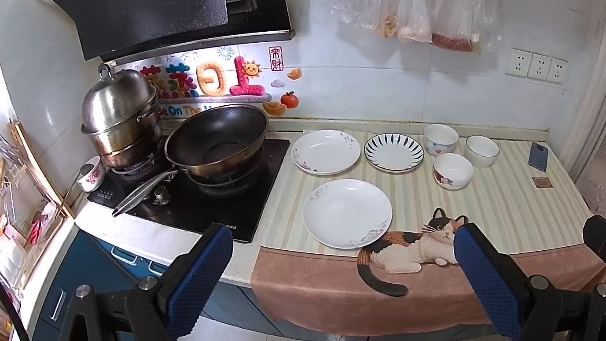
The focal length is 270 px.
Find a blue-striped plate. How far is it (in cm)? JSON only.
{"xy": [393, 151], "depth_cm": 83.4}
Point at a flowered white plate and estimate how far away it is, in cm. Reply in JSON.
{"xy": [326, 151], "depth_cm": 84.2}
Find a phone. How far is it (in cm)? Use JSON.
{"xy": [538, 156], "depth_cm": 78.3}
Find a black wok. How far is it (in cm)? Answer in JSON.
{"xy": [217, 140], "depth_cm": 77.2}
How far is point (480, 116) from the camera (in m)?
0.854
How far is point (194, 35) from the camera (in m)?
0.664
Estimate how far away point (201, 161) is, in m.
0.702
